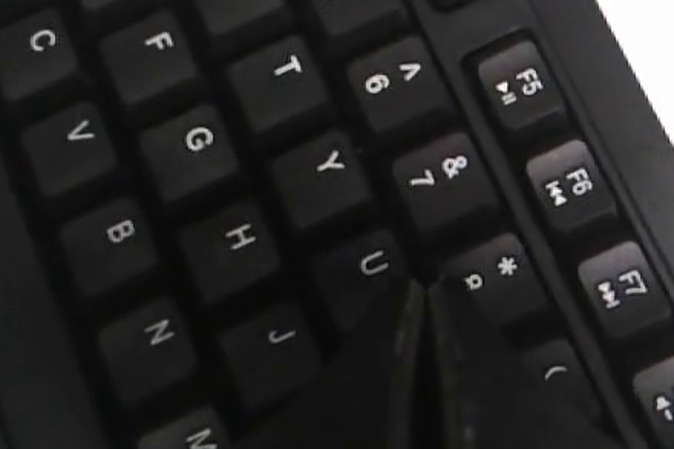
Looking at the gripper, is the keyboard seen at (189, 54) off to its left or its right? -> Left.
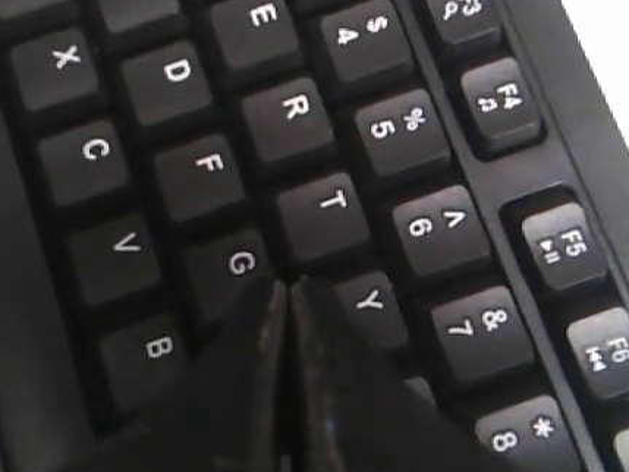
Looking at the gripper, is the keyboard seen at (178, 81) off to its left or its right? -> Left.
